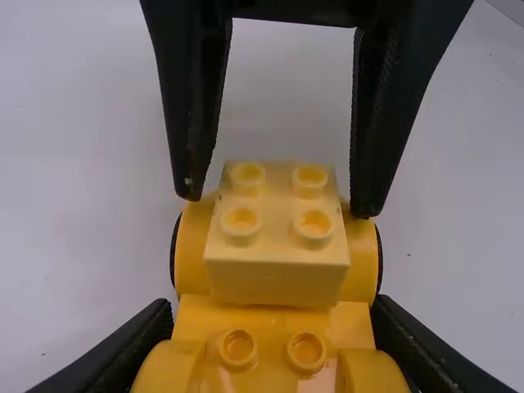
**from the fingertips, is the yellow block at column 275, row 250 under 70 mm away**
yep

